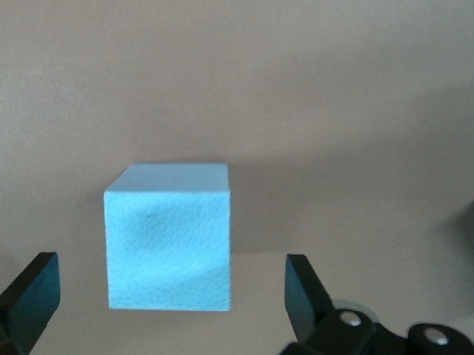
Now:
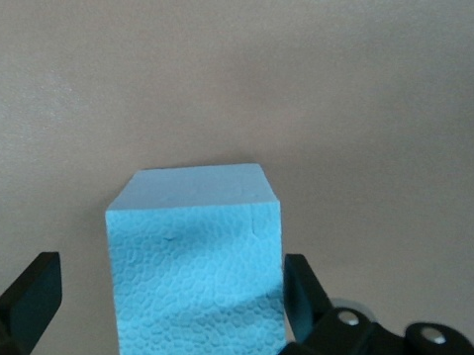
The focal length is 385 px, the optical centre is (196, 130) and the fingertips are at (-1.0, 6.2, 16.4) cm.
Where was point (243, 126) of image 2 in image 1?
[217, 133]
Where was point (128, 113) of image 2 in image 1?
[126, 118]
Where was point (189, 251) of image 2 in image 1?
[162, 224]
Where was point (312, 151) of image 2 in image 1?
[268, 157]
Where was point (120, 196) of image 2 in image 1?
[115, 181]
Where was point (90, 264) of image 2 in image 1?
[89, 236]
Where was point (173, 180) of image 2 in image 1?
[157, 173]
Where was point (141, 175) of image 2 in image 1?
[133, 167]
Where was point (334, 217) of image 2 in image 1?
[282, 209]
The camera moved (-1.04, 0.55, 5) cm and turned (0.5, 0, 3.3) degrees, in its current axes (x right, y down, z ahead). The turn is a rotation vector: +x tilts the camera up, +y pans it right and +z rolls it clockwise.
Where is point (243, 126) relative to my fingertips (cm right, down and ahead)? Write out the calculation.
Same point in image 1: (217, 133)
Lens distortion: small
With the camera's turn undone = (217, 133) rotated by (-0.5, 0, -3.3) degrees = (217, 135)
Disparity in x = 217 - 243 = -26 px
Pixels from centre = 217 - 196 = 21 px
Depth = (focal length * move right - pixels from centre * move ahead) / disparity = (385 * (-1.04) - 21 * 5) / (-26) = (-400.4 - 105) / (-26) = -505.4 / (-26) = 19.4 cm
Right of the camera = (x - centre x) * depth / focal length = (243 - 196) * 19.4 / 385 = 2.4 cm
Down from the camera = (y - centre y) * depth / focal length = (126 - 130) * 19.4 / 385 = -0.2 cm
From the fingertips = (right, down, depth) - fingertips = (2.4, -0.2, 19.4) - (-1.0, 6.2, 16.4) = (3.4, -6.4, 3.0) cm
Between the fingers? no
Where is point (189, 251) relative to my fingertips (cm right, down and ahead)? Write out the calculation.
Same point in image 1: (162, 224)
Lens distortion: small
With the camera's turn undone = (162, 224) rotated by (-0.5, 0, -3.3) degrees = (168, 229)
Disparity in y = 229 - 251 = -22 px
Pixels from centre = 229 - 130 = 99 px
Depth = (focal length * move down - pixels from centre * move ahead) / disparity = (385 * 0.55 - 99 * 5) / (-22) = (211.75 - 495) / (-22) = -283.25 / (-22) = 12.9 cm
Right of the camera = (x - centre x) * depth / focal length = (189 - 196) * 12.9 / 385 = -0.2 cm
Down from the camera = (y - centre y) * depth / focal length = (251 - 130) * 12.9 / 385 = 4.1 cm
From the fingertips = (right, down, depth) - fingertips = (-0.2, 4.1, 12.9) - (-1.0, 6.2, 16.4) = (0.8, -2.1, -3.5) cm
Between the fingers? no
